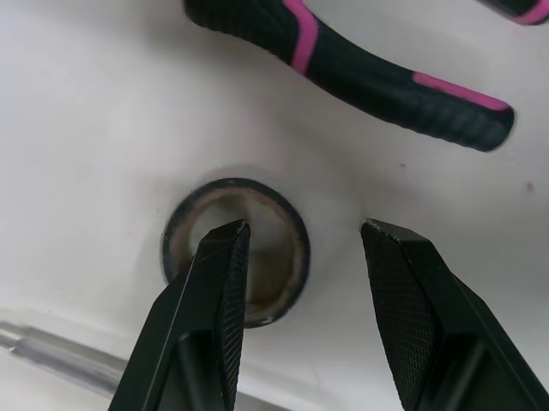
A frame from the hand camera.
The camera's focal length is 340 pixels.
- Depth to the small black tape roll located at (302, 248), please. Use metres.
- 0.095 meters
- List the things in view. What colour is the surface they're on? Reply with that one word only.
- White
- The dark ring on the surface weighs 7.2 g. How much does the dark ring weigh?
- 7.2 g
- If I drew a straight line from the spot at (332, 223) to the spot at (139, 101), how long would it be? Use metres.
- 0.065 meters
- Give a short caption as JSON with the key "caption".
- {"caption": "A gripper over a white surface with a dark ring, a metal rod and a black and pink handle"}
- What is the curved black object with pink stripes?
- It looks like the handle of a hand tool.
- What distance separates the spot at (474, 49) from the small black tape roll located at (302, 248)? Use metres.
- 0.074 meters
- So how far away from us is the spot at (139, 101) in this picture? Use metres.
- 0.096 meters
